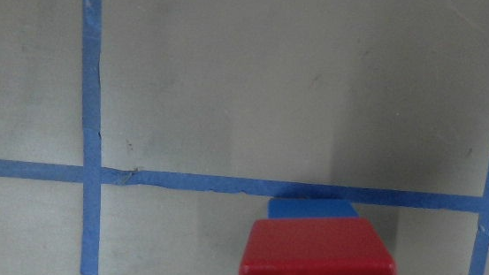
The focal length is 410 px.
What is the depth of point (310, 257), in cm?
13.3
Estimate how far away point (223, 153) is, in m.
0.238
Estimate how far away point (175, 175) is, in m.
0.239
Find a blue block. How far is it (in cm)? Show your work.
Position in the image: (312, 210)
Edges: (268, 208), (354, 208)
Apparent span = 354 - 268 = 86 px
Physical span ≈ 4.7 cm
Distance from the camera = focal length · physical span / apparent span = 410 · 4.7 / 86 = 22.4 cm
